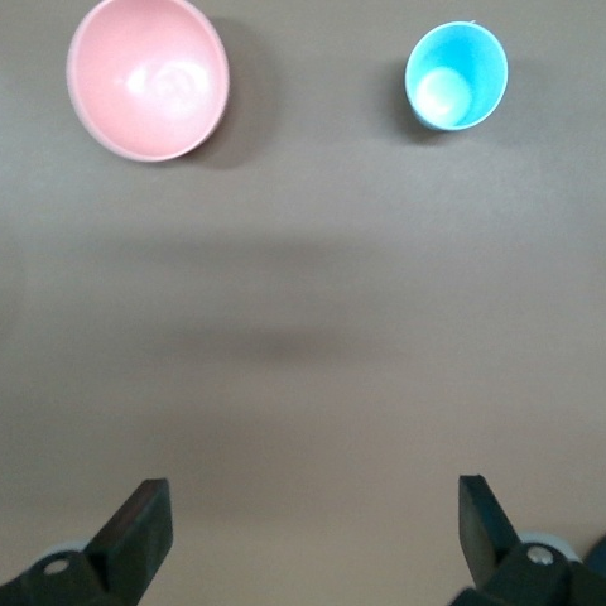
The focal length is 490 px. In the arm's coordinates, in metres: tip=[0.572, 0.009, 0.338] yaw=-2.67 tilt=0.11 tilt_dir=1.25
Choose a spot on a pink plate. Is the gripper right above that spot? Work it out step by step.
Pink plate: pixel (148, 63)
Going straight down, the gripper lands at: (361, 300)
Offset right in the picture ≈ -0.199 m
Offset up in the picture ≈ 0.226 m
Picture right, in the arm's axes = (cos(yaw), sin(yaw)) = (cos(-2.67), sin(-2.67)) = (-0.891, -0.454)
Picture up, in the arm's axes = (-sin(yaw), cos(yaw)) = (0.454, -0.891)
Move = offset right × picture right + offset up × picture up = -0.199 × (-0.891, -0.454) + 0.226 × (0.454, -0.891) = (0.280, -0.111) m
Goal = tip + move = (0.572, 0.009) + (0.280, -0.111) = (0.852, -0.102) m
Length of the move = √(0.280² + (-0.111)²) = 0.301 m
Lined up (within 0.02 m)? 0.301 ≥ 0.02, so no
